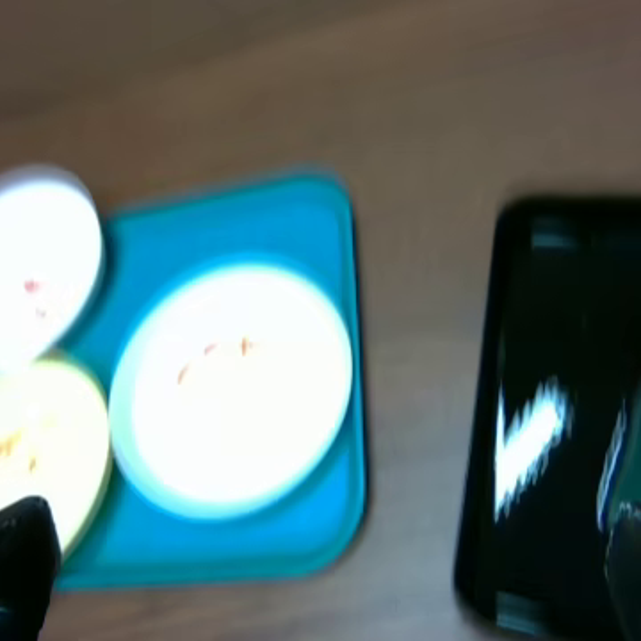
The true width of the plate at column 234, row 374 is 18.5 centimeters.
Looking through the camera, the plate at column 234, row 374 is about 43.3 centimeters away.
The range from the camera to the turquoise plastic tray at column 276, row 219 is 49.2 centimeters.
